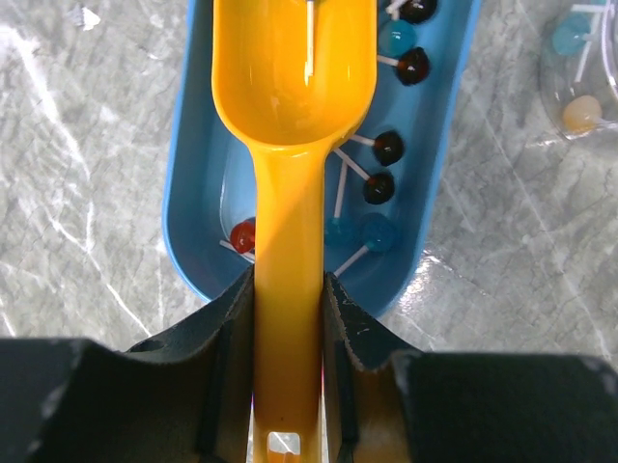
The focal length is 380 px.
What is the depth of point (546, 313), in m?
0.18
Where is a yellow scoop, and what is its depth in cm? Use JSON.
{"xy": [290, 86], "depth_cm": 15.1}
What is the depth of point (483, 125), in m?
0.17
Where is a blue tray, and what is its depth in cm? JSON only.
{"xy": [198, 145], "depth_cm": 16.2}
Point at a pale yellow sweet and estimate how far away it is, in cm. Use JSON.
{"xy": [582, 112], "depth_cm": 16.6}
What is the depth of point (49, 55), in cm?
19.6
